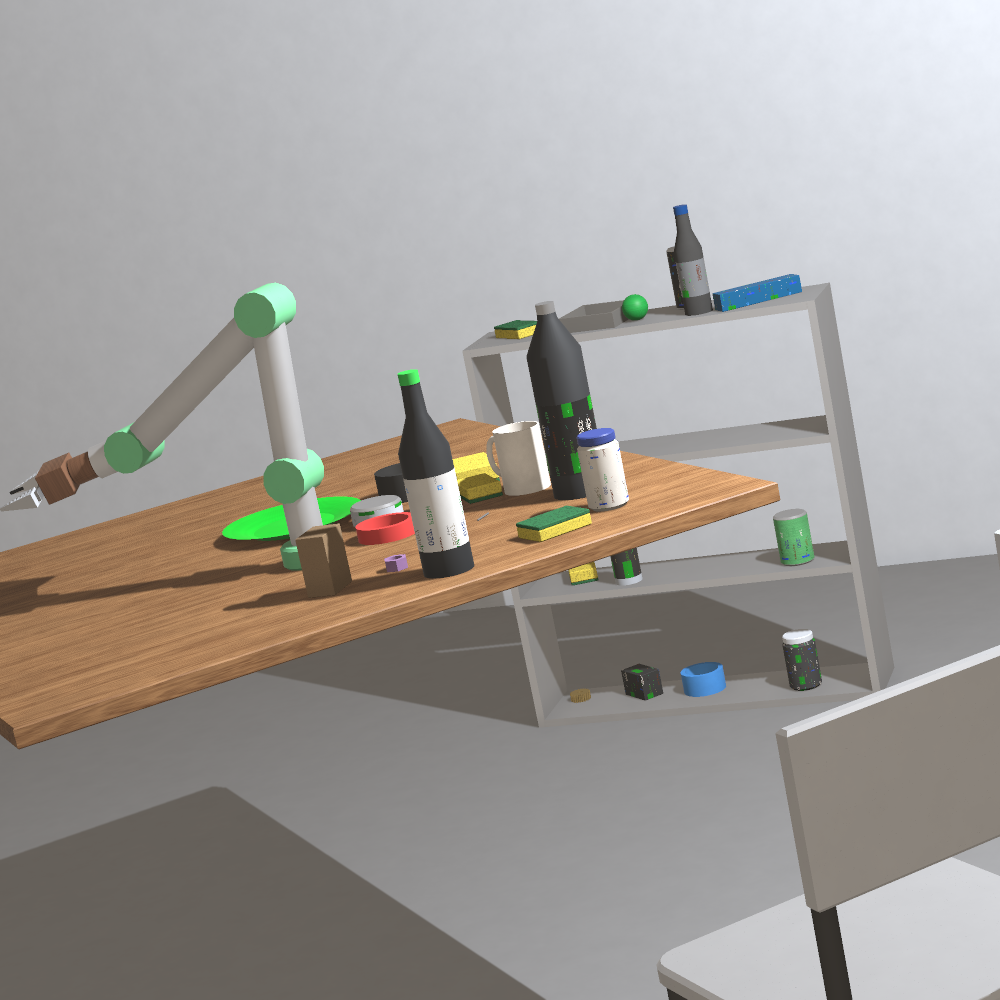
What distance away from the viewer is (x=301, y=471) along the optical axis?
3.640m

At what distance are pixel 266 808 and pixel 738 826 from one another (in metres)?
1.165

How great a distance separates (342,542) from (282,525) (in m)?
0.483

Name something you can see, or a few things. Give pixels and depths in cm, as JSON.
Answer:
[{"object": "jar", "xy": [602, 469], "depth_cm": 364.2}, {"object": "box", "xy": [323, 560], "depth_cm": 347.9}]

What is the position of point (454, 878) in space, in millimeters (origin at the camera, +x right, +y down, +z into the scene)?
(-88, 733, 4622)

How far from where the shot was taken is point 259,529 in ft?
13.125

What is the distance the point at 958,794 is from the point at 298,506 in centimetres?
134.2

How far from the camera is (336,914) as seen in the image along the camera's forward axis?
179.62 inches

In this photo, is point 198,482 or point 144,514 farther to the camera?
point 198,482

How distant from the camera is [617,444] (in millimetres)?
3655

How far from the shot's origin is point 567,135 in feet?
19.833

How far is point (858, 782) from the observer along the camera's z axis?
2592 mm

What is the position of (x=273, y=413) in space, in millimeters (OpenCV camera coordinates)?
(-345, -132, 3638)

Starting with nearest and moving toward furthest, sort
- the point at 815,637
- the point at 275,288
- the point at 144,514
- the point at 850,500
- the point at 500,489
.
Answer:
the point at 275,288 → the point at 500,489 → the point at 144,514 → the point at 850,500 → the point at 815,637

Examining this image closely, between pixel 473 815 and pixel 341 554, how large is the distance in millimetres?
1536

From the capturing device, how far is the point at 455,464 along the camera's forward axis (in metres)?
4.056

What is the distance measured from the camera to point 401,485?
3993 mm
